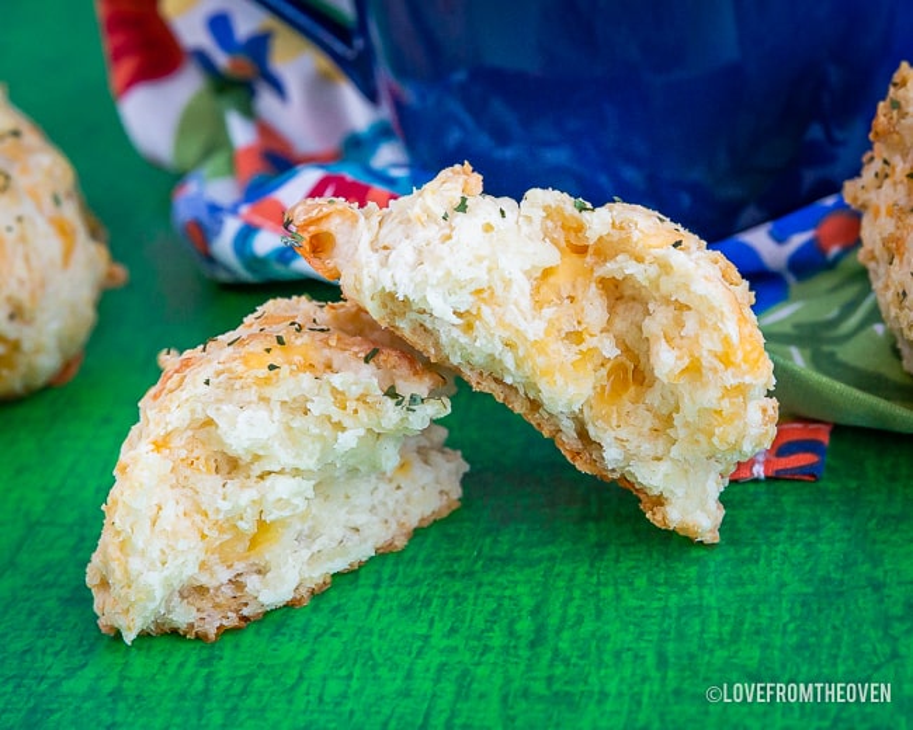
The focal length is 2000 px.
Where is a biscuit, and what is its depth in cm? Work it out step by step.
Position in the image: (569, 329)
Edge pixels: (312, 198), (771, 438)
Span in pixels = sqrt((771 - 312)^2 + (438 - 198)^2) = 518 px
True span: about 6.5 cm
Depth = focal length * true span / span in pixels = 2000 * 6.5 / 518 = 25.1 cm
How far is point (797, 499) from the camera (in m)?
0.271
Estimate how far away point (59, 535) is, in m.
0.285
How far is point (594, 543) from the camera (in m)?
0.265
